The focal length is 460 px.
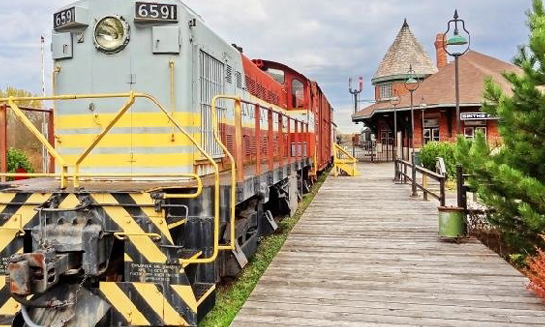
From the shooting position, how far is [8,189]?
3.92 m

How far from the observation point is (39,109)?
223 inches

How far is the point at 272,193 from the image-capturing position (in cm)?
798

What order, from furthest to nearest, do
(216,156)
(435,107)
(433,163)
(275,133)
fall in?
(435,107)
(433,163)
(275,133)
(216,156)

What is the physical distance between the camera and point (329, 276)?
5.54 meters

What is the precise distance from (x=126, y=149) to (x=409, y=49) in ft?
116

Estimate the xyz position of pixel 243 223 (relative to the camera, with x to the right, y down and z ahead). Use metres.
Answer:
(-0.33, 0.69, 5.27)

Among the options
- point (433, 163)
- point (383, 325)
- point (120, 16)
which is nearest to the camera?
point (383, 325)

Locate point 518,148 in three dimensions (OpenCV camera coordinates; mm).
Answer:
(3216, -196, 6040)

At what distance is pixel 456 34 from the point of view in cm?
933

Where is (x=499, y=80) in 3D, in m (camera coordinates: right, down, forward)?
(11.74, -4.27, 23.82)

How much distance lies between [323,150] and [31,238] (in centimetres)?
1438

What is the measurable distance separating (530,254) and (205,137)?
4.69 m

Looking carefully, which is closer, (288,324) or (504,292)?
(288,324)

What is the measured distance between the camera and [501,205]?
6370 millimetres

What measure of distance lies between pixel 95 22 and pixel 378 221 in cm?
645

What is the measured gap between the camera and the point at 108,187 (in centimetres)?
418

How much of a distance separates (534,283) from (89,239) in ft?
14.3

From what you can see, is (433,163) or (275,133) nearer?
(275,133)

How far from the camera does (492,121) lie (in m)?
23.5

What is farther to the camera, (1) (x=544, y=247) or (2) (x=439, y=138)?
(2) (x=439, y=138)

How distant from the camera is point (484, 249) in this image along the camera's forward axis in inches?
265

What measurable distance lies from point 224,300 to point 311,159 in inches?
337
